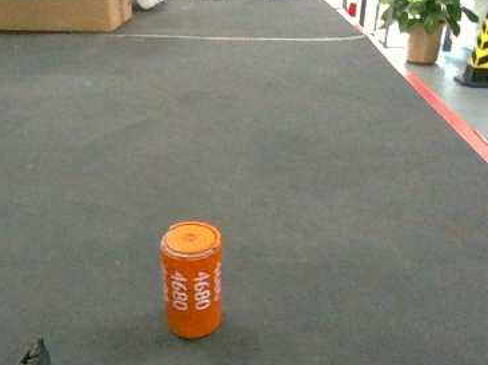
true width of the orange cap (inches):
1.7
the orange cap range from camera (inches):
15.1
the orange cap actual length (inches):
3.5
